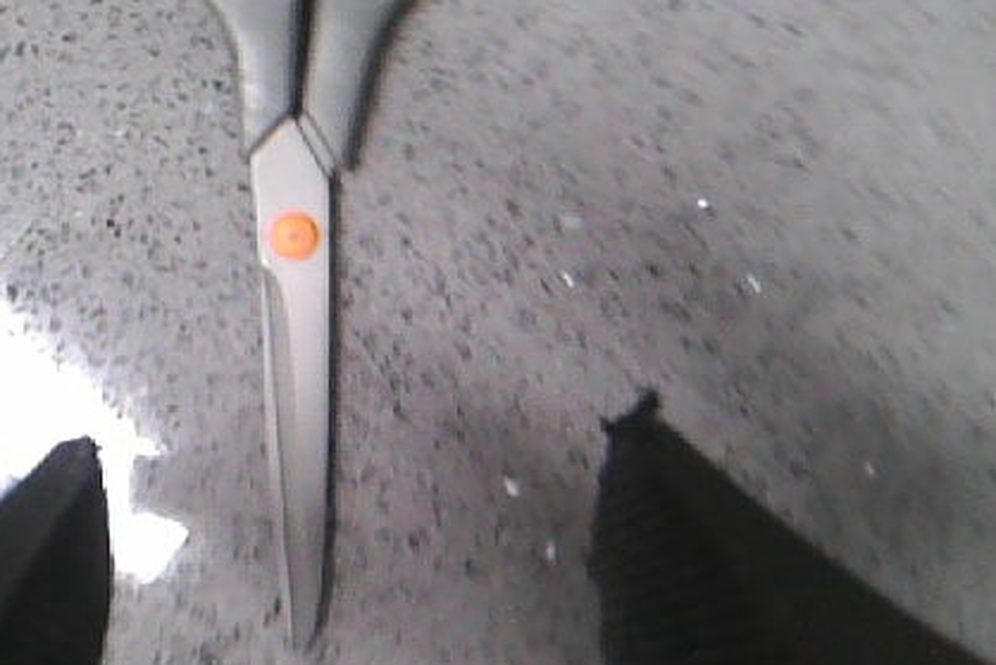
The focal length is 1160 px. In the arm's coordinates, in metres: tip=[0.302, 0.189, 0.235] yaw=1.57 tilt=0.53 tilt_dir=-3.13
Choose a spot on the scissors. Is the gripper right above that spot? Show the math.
Scissors: at (303, 67)
Spot straight below the gripper: (373, 452)
Offset right in the image ≈ -0.011 m
Offset up in the image ≈ 0.079 m
Image right, in the arm's axes = (cos(yaw), sin(yaw)) = (cos(1.57), sin(1.57)) = (0.001, 1.000)
Image up, in the arm's axes = (-sin(yaw), cos(yaw)) = (-1.000, 0.001)
Move = offset right × image right + offset up × image up = -0.011 × (0.001, 1.000) + 0.079 × (-1.000, 0.001) = (-0.079, -0.011) m
Target = tip + move = (0.302, 0.189) + (-0.079, -0.011) = (0.223, 0.178) m
Distance to move = √((-0.079)² + (-0.011)²) = 0.080 m
Lined up (within 0.02 m)? 0.080 ≥ 0.02, so no
